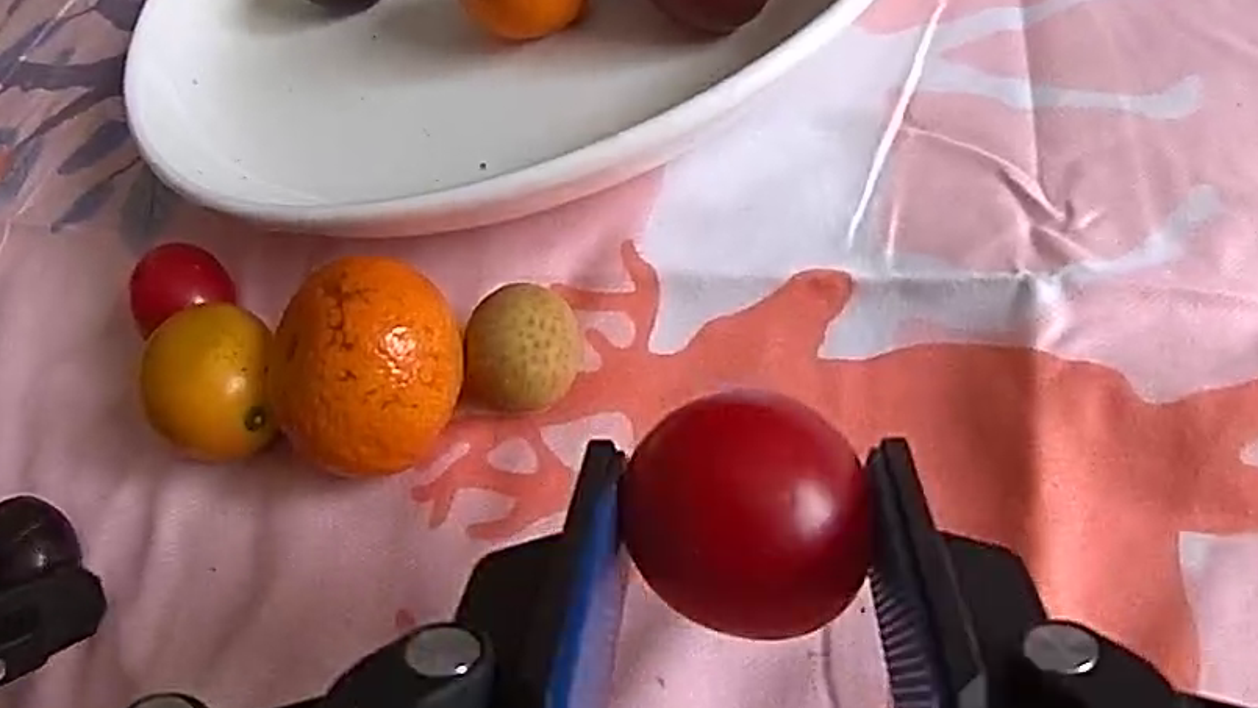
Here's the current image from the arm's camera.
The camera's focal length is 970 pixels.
Seen from the camera, the yellow fruit at pixel (519, 338) lies at a depth of 7.3 in.
The white plate at pixel (397, 119) appears at a camera distance of 10.0 in.
In reality, the yellow fruit at pixel (519, 338) is 0.9 in wide.
